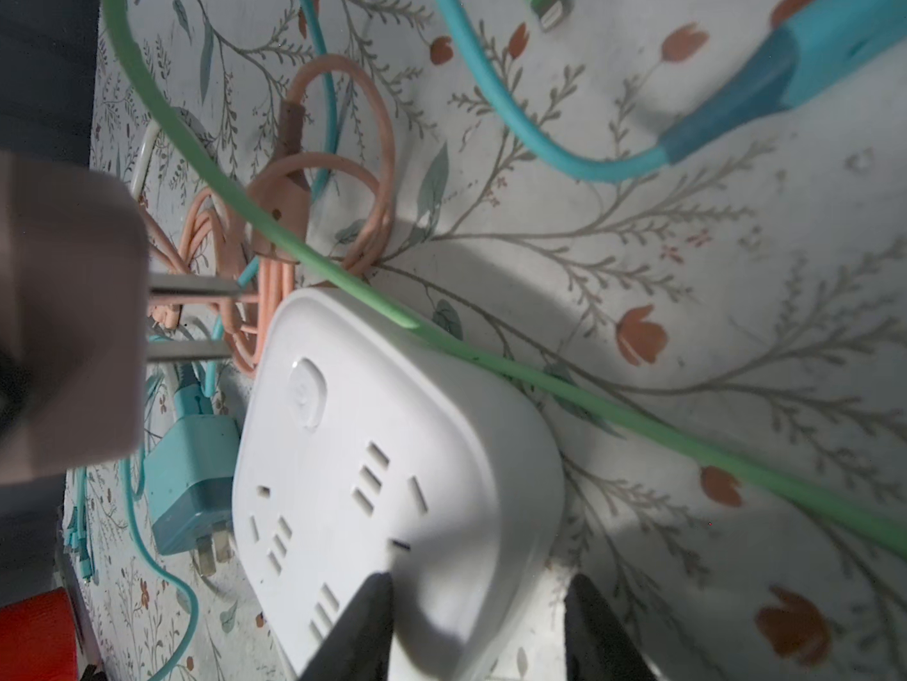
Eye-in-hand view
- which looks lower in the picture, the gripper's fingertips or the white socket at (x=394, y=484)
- the gripper's fingertips
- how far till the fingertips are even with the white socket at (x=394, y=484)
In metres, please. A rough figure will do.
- about 0.01m
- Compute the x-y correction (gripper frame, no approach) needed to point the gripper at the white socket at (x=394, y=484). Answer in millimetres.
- 18mm left / 21mm up
